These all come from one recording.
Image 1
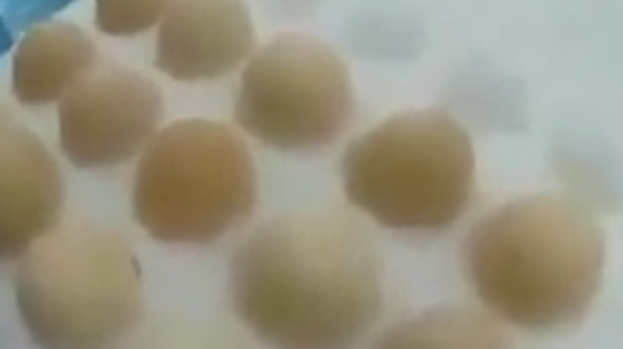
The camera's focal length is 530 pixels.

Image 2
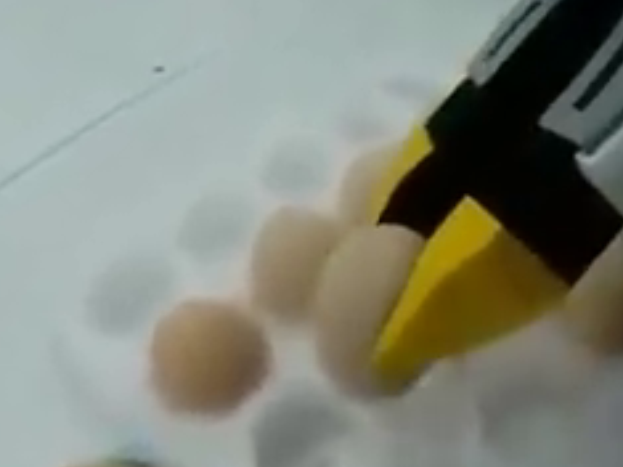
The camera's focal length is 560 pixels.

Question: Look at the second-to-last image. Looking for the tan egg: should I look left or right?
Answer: right

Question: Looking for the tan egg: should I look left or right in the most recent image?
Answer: left

